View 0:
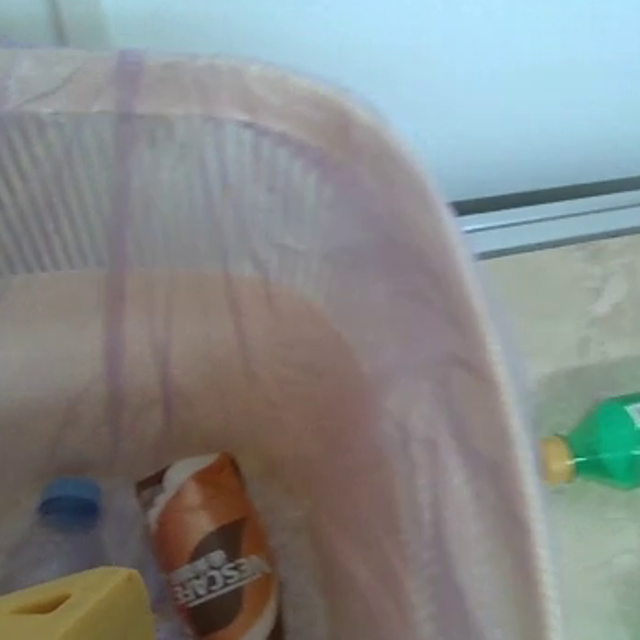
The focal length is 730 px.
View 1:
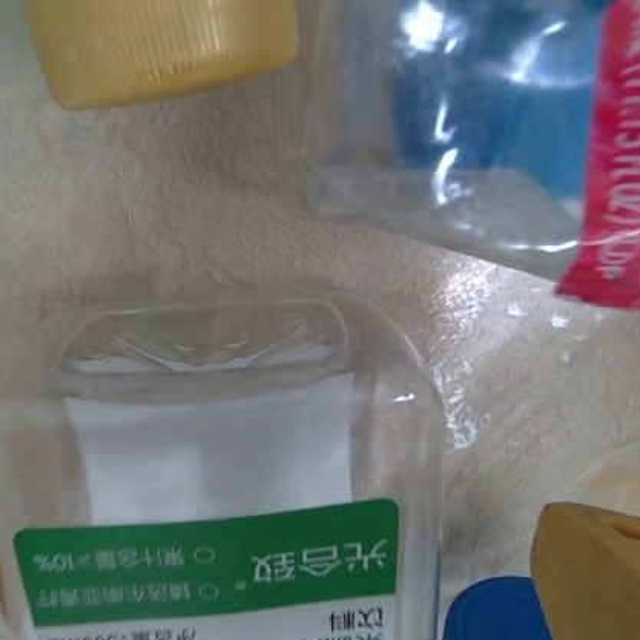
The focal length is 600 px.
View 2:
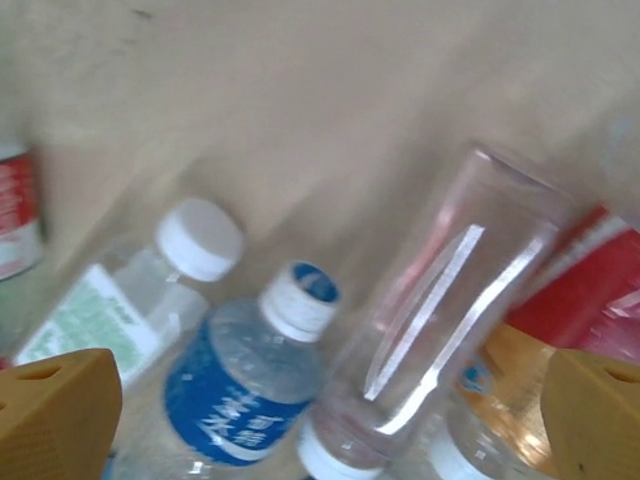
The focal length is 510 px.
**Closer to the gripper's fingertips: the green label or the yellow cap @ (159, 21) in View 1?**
green label

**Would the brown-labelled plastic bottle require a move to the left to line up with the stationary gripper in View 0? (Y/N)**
N

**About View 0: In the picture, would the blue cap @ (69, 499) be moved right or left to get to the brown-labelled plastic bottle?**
right

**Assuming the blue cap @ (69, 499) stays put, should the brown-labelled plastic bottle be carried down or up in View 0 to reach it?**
up

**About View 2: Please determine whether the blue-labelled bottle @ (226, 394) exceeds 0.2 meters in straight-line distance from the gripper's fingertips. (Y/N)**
N

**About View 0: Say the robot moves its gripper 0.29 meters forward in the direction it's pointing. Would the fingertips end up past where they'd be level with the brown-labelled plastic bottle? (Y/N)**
Y

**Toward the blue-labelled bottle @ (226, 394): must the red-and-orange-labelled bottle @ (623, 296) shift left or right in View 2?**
left

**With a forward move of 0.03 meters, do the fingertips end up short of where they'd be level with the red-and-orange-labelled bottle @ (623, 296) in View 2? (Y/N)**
Y

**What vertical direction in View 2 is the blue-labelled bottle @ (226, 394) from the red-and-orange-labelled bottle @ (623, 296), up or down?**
down

